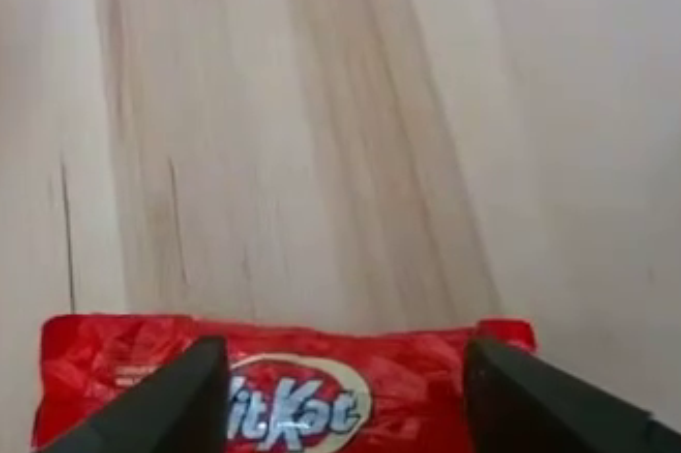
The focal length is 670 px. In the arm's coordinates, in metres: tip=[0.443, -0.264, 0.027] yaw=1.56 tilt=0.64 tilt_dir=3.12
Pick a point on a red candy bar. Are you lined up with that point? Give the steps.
Red candy bar: at (282, 410)
Spot straight below the gripper: (346, 366)
Error right in the image ≈ -0.011 m
Error up in the image ≈ -0.008 m
Image right, in the arm's axes = (cos(yaw), sin(yaw)) = (cos(1.56), sin(1.56)) = (0.011, 1.000)
Image up, in the arm's axes = (-sin(yaw), cos(yaw)) = (-1.000, 0.011)
Move = error right · image right + error up · image up = -0.011 · (0.011, 1.000) + (-0.008) · (-1.000, 0.011) = (0.008, -0.011) m
New position = tip + move = (0.443, -0.264) + (0.008, -0.011) = (0.451, -0.275) m
Distance to move = √(0.008² + (-0.011)²) = 0.014 m
Lined up (within 0.02 m)? 0.014 < 0.02, so yes
